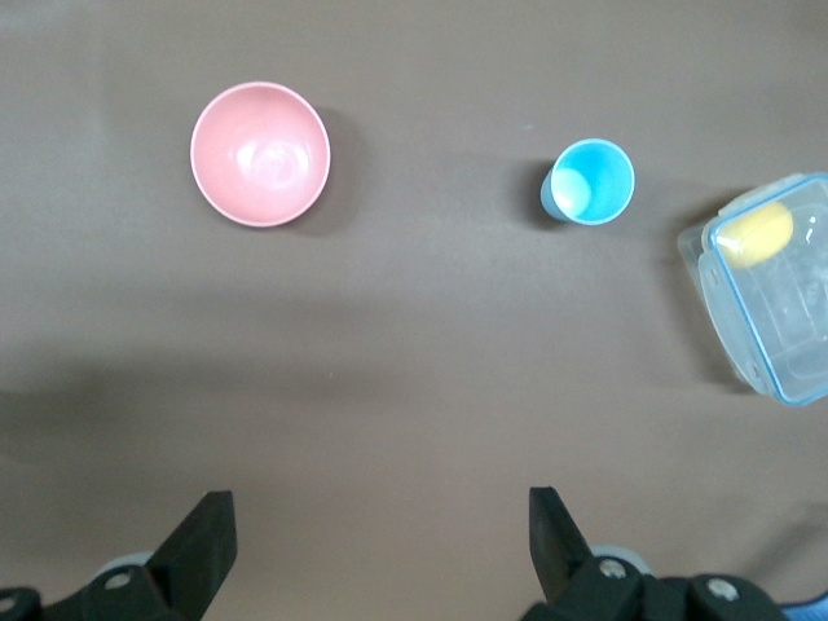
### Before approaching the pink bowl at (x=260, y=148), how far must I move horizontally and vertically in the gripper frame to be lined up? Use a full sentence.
To center the pink bowl at (x=260, y=148) on the tool axis, the gripper moves 0.148 m left and 0.188 m up.

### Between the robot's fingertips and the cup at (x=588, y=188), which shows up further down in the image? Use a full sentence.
In the image, the robot's fingertips appear further down.

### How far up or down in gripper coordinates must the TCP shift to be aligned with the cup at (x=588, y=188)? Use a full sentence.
For the arm to point straight at the cup at (x=588, y=188), its up/down shift in the gripper's own frame is 0.147 m up.

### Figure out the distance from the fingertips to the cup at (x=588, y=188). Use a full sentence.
The straight-line distance between the gripper tips and the cup at (x=588, y=188) is 0.449 m.

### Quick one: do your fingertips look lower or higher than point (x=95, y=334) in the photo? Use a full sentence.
The fingertips are lower in the photo.

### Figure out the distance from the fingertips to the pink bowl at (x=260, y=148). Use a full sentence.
The straight-line distance between the gripper tips and the pink bowl is 0.447 m.

